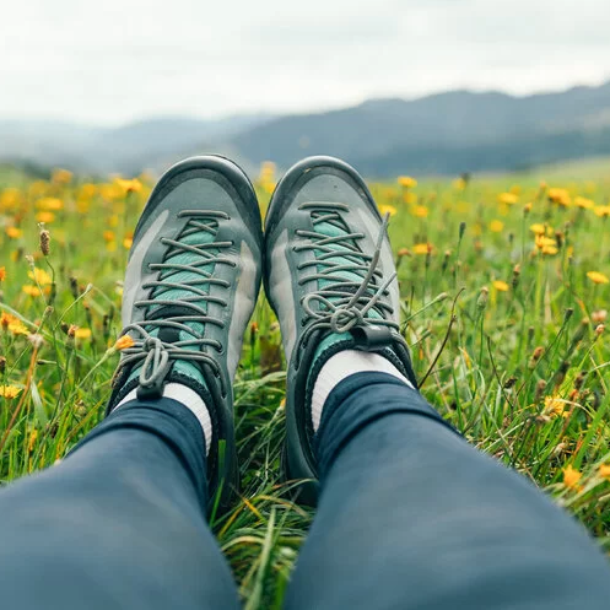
Operator: how wide the grey hiking boot at <193, 296> is?
a: 24 mm b: 52 mm c: 241 mm d: 112 mm
Robot: d
Operator: How much length does the grey hiking boot at <193, 296> have?
a: 286 mm b: 511 mm
Robot: a
